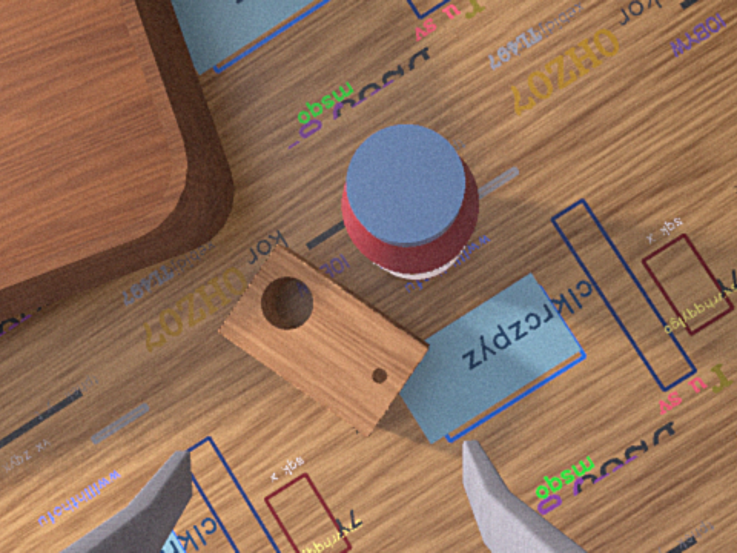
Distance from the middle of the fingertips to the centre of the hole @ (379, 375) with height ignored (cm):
1.4
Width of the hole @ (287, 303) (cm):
2.1
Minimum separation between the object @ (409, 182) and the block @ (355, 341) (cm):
1.6
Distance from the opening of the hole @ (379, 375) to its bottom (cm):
0.4
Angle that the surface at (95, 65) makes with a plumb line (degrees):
90
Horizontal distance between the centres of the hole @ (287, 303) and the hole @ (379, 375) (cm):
4.7
